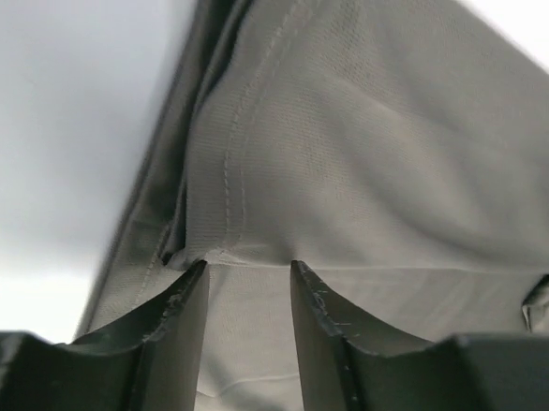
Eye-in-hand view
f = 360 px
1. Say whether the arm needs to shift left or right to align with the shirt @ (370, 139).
right
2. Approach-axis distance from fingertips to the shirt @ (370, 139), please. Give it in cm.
4.1 cm
